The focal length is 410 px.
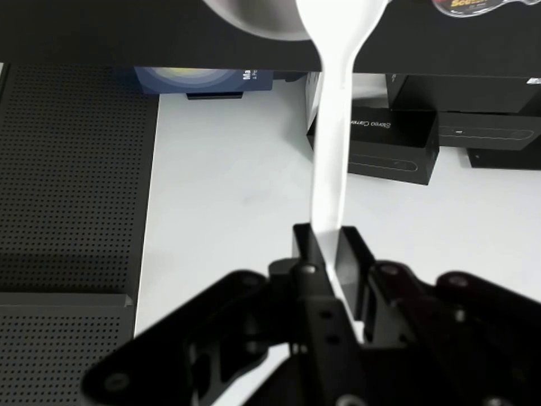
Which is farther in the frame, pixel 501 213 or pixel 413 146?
pixel 501 213

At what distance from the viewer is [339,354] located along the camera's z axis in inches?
3.33

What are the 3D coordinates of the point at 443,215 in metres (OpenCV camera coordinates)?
(0.333, 0.024, 0.811)

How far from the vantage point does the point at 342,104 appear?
16.1cm

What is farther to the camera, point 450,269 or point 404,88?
point 450,269

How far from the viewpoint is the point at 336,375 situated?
7.7 centimetres

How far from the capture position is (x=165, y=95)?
32.97 inches

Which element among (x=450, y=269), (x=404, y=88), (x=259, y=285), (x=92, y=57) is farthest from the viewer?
(x=450, y=269)

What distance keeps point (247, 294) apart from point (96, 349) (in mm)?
644

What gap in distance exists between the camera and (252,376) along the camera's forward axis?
12.0 centimetres

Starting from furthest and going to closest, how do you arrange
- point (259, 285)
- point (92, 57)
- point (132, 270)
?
1. point (132, 270)
2. point (92, 57)
3. point (259, 285)

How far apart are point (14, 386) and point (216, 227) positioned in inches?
15.94

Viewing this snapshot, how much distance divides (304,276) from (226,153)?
70.0cm

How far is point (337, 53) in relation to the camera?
154 millimetres

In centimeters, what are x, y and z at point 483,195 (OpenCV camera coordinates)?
(42.0, -1.5, 83.5)

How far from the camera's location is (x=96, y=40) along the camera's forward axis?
1.114ft

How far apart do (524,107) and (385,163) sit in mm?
231

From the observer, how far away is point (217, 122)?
0.83 metres

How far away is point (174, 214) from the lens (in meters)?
0.76

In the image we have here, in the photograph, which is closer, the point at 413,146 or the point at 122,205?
the point at 413,146

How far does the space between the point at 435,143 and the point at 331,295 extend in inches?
25.79

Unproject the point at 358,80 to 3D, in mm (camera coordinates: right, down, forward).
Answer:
(151, -212, 723)

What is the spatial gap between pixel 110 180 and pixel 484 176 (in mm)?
733
